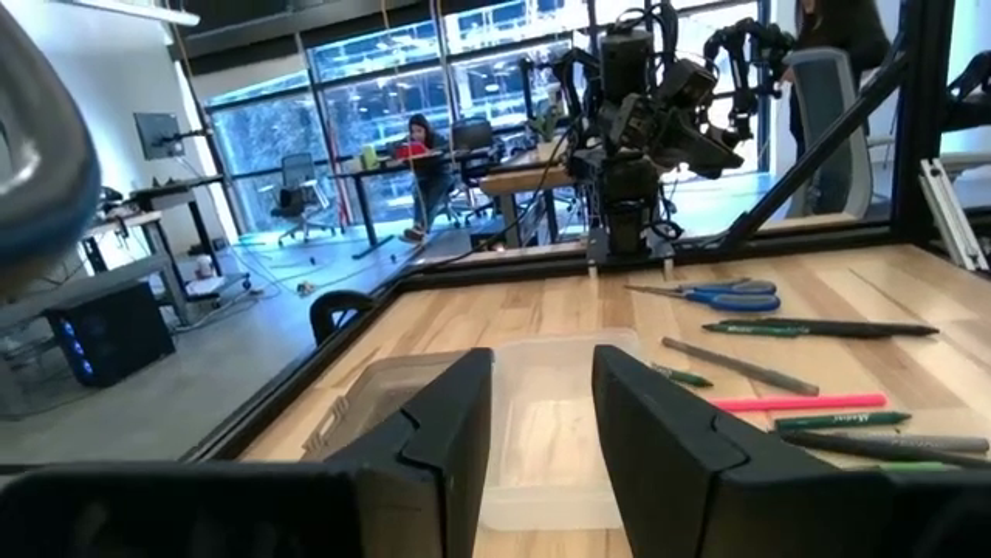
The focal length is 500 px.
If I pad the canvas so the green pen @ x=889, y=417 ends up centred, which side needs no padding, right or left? left
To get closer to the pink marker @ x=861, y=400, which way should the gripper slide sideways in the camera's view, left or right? right
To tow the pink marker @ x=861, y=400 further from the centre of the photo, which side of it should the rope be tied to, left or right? right
